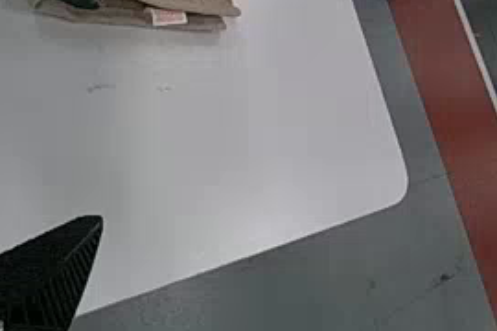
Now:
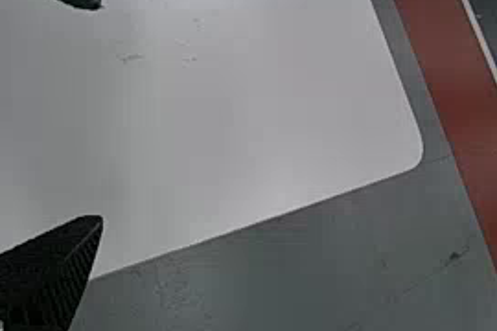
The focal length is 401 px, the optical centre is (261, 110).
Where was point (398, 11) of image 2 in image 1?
[396, 28]
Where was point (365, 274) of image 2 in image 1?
[353, 294]
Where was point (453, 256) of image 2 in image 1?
[443, 278]
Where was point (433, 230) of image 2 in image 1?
[424, 250]
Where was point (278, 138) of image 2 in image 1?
[255, 172]
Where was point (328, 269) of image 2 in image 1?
[315, 287]
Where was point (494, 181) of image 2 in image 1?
[487, 201]
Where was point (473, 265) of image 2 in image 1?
[464, 287]
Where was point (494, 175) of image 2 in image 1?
[487, 196]
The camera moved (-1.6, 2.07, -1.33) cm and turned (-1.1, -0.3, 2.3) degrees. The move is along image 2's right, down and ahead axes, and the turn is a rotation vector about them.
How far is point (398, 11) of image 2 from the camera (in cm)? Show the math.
Same point in image 1: (396, 28)
Lens distortion: small
Without the rotation = (396, 28) rotated by (1.1, 0.3, -2.3) degrees = (395, 14)
Disparity in x = 395 - 398 = -3 px, too small to triangulate
Estimated depth ≈ 217.4 cm
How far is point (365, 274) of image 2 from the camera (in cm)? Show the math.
Same point in image 1: (353, 294)
Lens distortion: small
Without the rotation = (353, 294) rotated by (1.1, 0.3, -2.3) degrees = (362, 281)
Disparity in y = 281 - 274 = 7 px, too small to triangulate
Estimated depth ≈ 143.0 cm
